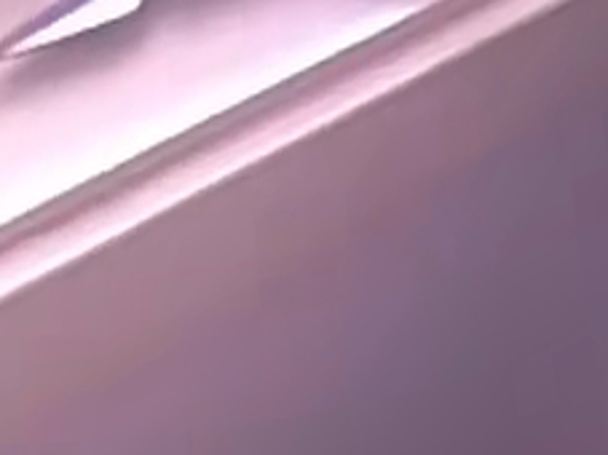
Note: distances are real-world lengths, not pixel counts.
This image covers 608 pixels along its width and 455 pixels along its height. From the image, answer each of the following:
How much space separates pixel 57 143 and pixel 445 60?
111mm

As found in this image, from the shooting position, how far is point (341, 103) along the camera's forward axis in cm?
49.7

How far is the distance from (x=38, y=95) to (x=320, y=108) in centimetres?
7.5

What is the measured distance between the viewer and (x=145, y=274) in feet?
1.61

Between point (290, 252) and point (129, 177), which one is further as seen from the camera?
point (290, 252)

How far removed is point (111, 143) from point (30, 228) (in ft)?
0.25

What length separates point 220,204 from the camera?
48.5cm

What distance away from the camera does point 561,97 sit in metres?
0.55

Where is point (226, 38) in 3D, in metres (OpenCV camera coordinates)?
(-0.021, -0.051, 0.510)

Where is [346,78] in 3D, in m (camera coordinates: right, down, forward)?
(0.011, -0.040, 0.503)

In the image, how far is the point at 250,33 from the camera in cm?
51.2

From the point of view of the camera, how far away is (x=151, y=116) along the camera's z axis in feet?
1.70

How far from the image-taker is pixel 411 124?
51.4 cm

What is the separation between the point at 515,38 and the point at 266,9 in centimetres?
7.1

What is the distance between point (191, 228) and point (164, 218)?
0.042ft

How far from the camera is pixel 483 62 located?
0.52 meters

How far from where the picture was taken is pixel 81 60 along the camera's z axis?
49.7cm

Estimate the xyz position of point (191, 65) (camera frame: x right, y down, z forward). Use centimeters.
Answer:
(-3.1, -4.4, 51.0)

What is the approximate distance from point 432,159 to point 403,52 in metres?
0.03
